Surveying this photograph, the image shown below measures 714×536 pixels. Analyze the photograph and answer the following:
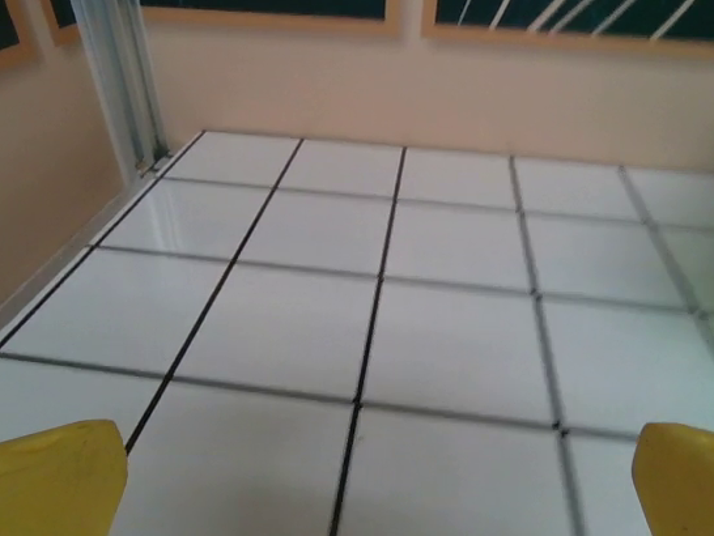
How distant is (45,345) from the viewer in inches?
11.26

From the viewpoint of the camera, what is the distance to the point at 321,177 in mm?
443

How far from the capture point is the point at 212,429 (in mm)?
247

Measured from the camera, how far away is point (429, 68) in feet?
1.457

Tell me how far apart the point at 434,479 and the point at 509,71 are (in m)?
0.348

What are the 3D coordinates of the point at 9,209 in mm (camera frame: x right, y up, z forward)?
(-248, 42, 373)

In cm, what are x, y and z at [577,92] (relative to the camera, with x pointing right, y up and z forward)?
(19.0, 15.2, 43.6)

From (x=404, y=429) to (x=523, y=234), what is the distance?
0.195 meters

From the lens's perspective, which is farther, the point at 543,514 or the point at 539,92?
the point at 539,92

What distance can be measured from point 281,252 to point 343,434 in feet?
0.495

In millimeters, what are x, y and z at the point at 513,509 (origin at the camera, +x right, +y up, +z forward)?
(66, -101, 216)

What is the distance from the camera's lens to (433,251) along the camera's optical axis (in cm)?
36.2

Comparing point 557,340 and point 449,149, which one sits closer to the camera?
point 557,340

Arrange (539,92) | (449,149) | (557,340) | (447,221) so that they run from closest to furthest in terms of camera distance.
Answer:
1. (557,340)
2. (447,221)
3. (539,92)
4. (449,149)

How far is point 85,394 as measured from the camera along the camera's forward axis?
262 millimetres

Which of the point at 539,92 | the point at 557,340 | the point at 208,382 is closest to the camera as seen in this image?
the point at 208,382

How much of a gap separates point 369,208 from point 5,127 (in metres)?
0.263

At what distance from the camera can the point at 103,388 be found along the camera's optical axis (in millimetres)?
264

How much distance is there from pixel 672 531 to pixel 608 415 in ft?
0.617

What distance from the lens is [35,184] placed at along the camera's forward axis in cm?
39.3

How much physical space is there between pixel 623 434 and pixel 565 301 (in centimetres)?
9.7

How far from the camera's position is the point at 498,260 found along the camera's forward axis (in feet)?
1.162
